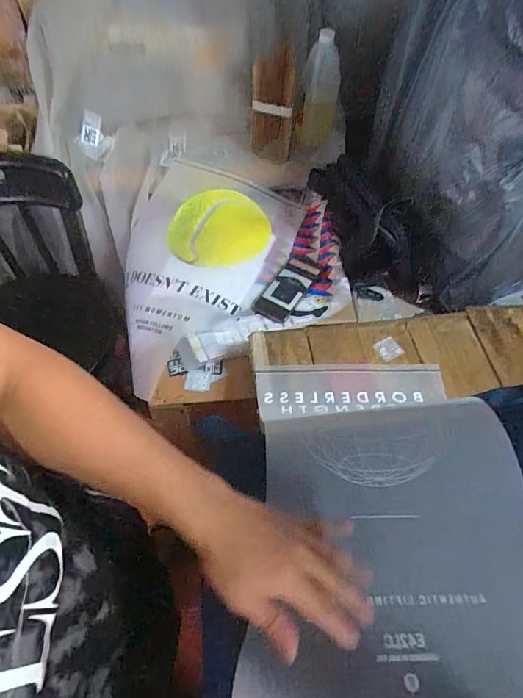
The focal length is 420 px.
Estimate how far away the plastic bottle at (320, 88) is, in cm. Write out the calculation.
Opposite edges: (331, 28), (311, 150)
Physical span ≈ 26.6 cm
Apparent span = sqrt((331 - 311)^2 + (150 - 28)^2) = 124 px
Depth = focal length * physical span / apparent span = 420 * 26.6 / 124 = 90.1 cm
